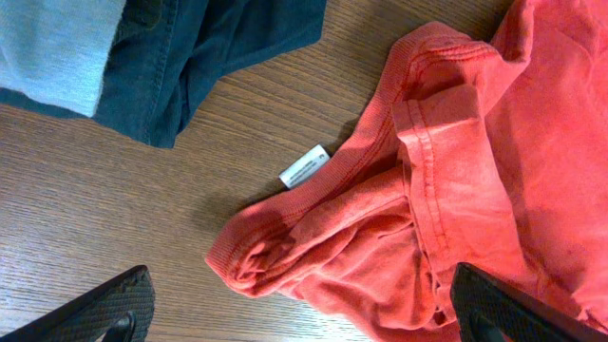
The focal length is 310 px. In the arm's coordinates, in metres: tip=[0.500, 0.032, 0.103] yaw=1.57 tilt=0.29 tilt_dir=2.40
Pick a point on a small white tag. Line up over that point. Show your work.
Small white tag: pixel (294, 176)
Where the gripper would land: (271, 183)
Offset right in the picture ≈ 0.015 m
Offset up in the picture ≈ 0.005 m
Picture right, in the arm's axes = (cos(yaw), sin(yaw)) = (cos(1.57), sin(1.57)) = (0.001, 1.000)
Picture up, in the arm's axes = (-sin(yaw), cos(yaw)) = (-1.000, 0.001)
Move = offset right × picture right + offset up × picture up = 0.015 × (0.001, 1.000) + 0.005 × (-1.000, 0.001) = (-0.005, 0.015) m
Goal = tip + move = (0.500, 0.032) + (-0.005, 0.015) = (0.495, 0.047) m
Length of the move = √((-0.005)² + 0.015²) = 0.016 m
Already lined up (within 0.02 m)? 0.016 < 0.02, so yes
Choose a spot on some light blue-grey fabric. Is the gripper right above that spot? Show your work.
Light blue-grey fabric: pixel (58, 32)
Where the gripper would land: (271, 183)
Offset right in the picture ≈ -0.074 m
Offset up in the picture ≈ 0.075 m
Picture right, in the arm's axes = (cos(yaw), sin(yaw)) = (cos(1.57), sin(1.57)) = (0.001, 1.000)
Picture up, in the arm's axes = (-sin(yaw), cos(yaw)) = (-1.000, 0.001)
Move = offset right × picture right + offset up × picture up = -0.074 × (0.001, 1.000) + 0.075 × (-1.000, 0.001) = (-0.075, -0.074) m
Goal = tip + move = (0.500, 0.032) + (-0.075, -0.074) = (0.425, -0.042) m
Length of the move = √((-0.075)² + (-0.074)²) = 0.105 m
Lined up (within 0.02 m)? 0.105 ≥ 0.02, so no
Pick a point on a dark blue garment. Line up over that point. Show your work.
Dark blue garment: pixel (212, 37)
Where the gripper would land: (271, 183)
Offset right in the picture ≈ -0.030 m
Offset up in the picture ≈ 0.082 m
Picture right, in the arm's axes = (cos(yaw), sin(yaw)) = (cos(1.57), sin(1.57)) = (0.001, 1.000)
Picture up, in the arm's axes = (-sin(yaw), cos(yaw)) = (-1.000, 0.001)
Move = offset right × picture right + offset up × picture up = -0.030 × (0.001, 1.000) + 0.082 × (-1.000, 0.001) = (-0.082, -0.030) m
Goal = tip + move = (0.500, 0.032) + (-0.082, -0.030) = (0.418, 0.002) m
Length of the move = √((-0.082)² + (-0.030)²) = 0.087 m
Already lined up (within 0.02 m)? 0.087 ≥ 0.02, so no
